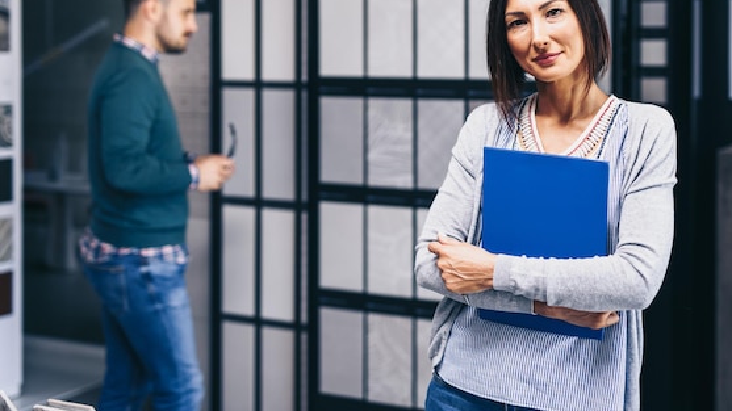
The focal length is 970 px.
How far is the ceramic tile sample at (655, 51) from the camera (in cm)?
308.8
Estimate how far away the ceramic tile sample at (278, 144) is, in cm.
342.2
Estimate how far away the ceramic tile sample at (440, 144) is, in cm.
307.2
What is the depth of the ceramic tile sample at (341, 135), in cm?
321.5
